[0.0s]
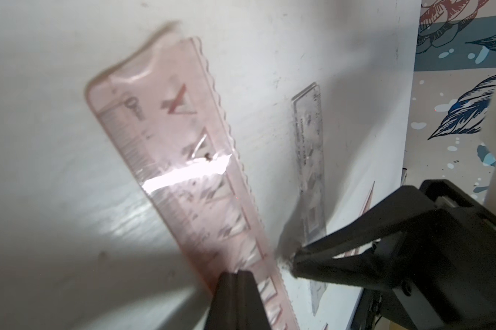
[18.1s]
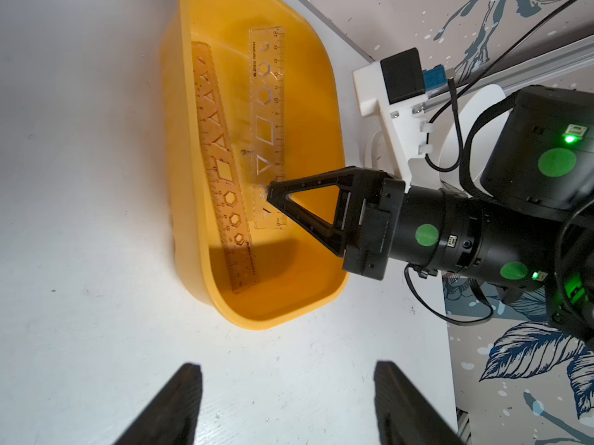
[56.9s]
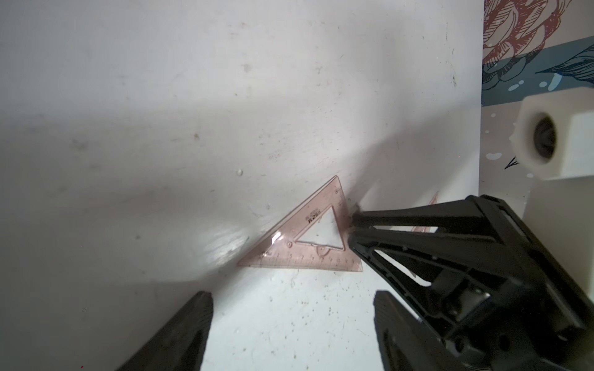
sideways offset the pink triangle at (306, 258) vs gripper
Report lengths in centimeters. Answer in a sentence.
Compared with the fingertips, the pink triangle at (306, 258) sits off to the side by 0.8 centimeters to the right.
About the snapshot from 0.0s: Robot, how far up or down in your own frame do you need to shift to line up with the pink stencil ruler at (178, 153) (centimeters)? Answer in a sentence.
According to the wrist camera, the pink stencil ruler at (178, 153) sits relative to the claw's center line at 5.1 centimeters up.
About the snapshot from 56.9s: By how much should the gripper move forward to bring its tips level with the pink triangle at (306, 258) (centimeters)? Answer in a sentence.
In the gripper's forward direction, the gap from the tips to the pink triangle at (306, 258) measures 3.9 centimeters.
